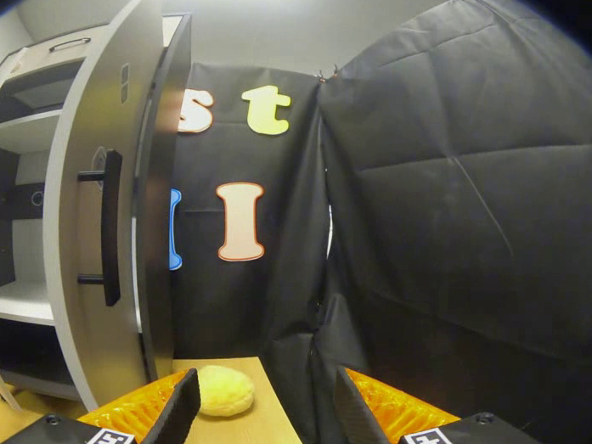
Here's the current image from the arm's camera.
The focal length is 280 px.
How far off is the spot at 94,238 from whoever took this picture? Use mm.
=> It's about 214 mm away.
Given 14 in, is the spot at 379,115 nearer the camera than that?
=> No
